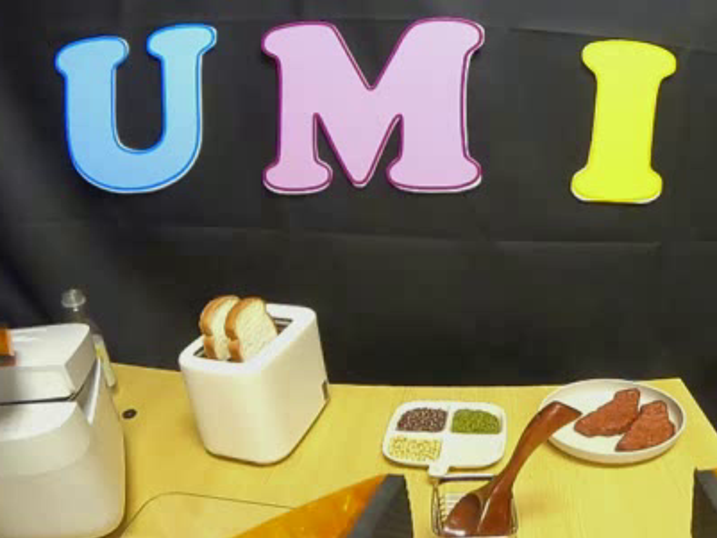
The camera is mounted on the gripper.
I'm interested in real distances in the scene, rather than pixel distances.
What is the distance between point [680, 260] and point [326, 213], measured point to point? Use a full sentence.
The direct distance between point [680, 260] and point [326, 213] works out to 60.5cm.
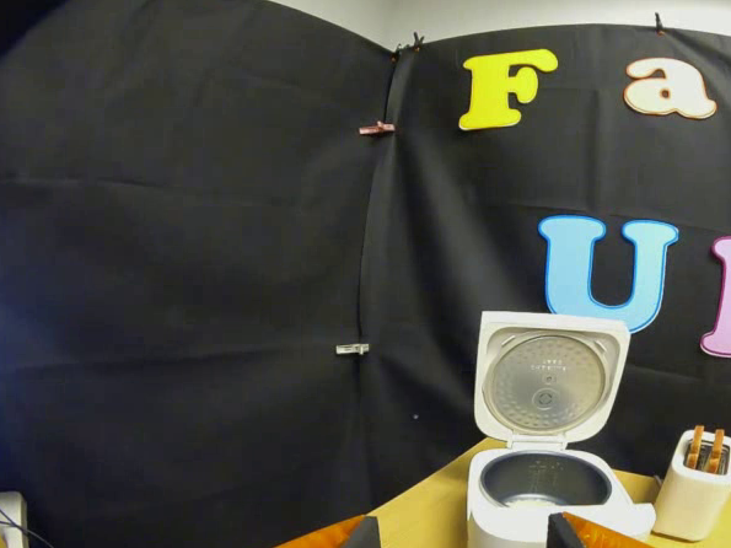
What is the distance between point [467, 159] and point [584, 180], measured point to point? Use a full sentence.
The direct distance between point [467, 159] and point [584, 180] works out to 31.2cm.
